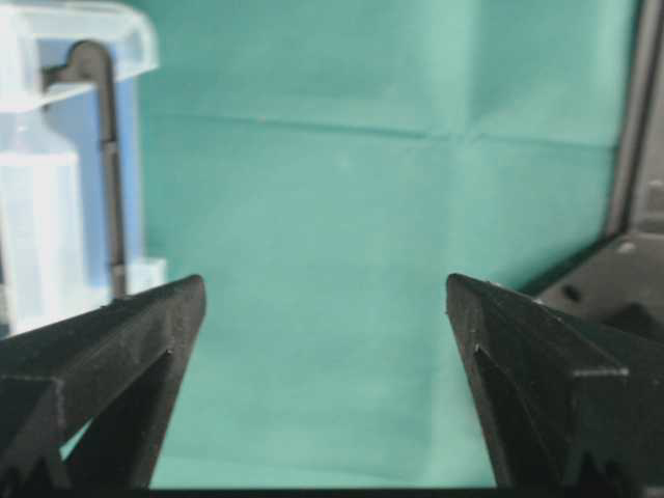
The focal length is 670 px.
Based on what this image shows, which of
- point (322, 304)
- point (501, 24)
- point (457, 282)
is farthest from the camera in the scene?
point (322, 304)

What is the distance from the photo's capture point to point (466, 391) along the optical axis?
43.9cm

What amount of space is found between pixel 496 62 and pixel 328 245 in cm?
14.3

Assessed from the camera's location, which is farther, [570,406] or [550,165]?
[550,165]

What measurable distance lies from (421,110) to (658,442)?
0.32m

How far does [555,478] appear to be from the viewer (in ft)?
0.37

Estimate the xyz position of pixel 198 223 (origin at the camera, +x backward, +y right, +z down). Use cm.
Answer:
(-41.7, -7.9, -2.2)

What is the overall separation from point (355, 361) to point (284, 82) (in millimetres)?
181

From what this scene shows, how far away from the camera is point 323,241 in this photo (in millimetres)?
414

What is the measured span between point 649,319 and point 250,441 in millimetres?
267

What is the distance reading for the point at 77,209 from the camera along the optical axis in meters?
0.27

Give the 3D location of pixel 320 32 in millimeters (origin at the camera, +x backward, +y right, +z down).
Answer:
(-375, -4, -126)

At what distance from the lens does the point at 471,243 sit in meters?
0.41

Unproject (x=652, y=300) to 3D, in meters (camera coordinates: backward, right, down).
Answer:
(-0.384, 0.185, 0.023)

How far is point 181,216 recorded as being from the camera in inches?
16.38

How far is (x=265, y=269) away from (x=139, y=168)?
0.320 feet

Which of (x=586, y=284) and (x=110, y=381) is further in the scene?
(x=586, y=284)

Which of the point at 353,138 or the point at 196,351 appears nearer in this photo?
the point at 353,138

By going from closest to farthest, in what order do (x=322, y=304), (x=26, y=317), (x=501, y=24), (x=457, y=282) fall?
(x=457, y=282), (x=26, y=317), (x=501, y=24), (x=322, y=304)

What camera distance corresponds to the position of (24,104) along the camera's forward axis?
249 mm

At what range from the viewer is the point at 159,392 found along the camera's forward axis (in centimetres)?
13.3

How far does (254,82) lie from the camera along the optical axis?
386 mm

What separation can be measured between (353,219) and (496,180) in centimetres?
8.7
